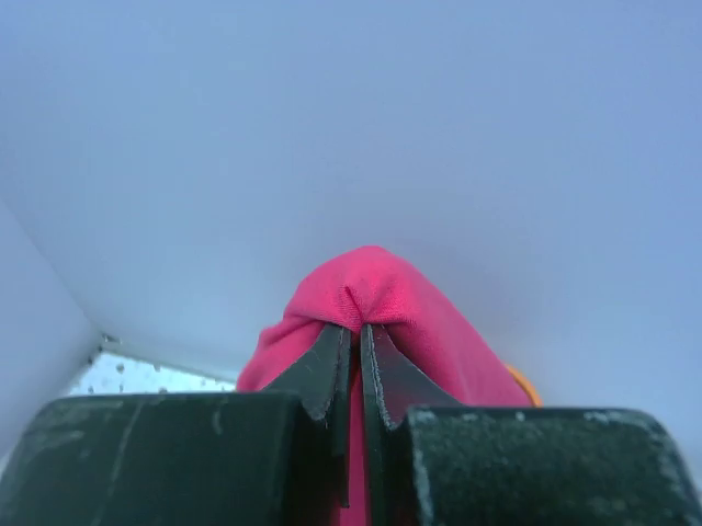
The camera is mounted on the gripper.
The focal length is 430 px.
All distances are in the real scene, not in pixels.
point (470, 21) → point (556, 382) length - 18.1in
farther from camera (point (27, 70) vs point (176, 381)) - Point (176, 381)
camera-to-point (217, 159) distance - 19.3in
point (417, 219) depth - 18.3in
